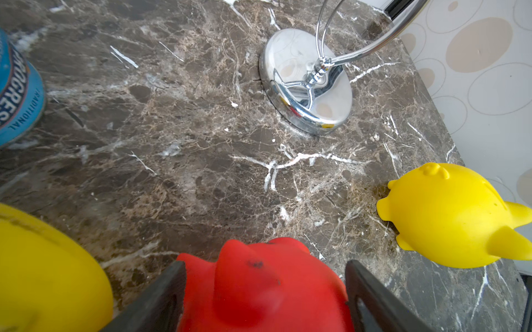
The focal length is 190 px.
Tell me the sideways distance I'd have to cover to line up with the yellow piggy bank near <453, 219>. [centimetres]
18.8 centimetres right.
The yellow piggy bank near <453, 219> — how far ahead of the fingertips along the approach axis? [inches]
3.1 inches.
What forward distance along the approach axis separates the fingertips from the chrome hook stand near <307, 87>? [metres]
0.188 metres.
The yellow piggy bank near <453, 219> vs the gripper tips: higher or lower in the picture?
Higher.
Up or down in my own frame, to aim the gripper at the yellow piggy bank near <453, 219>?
Down.
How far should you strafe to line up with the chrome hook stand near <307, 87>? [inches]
2.2 inches right.
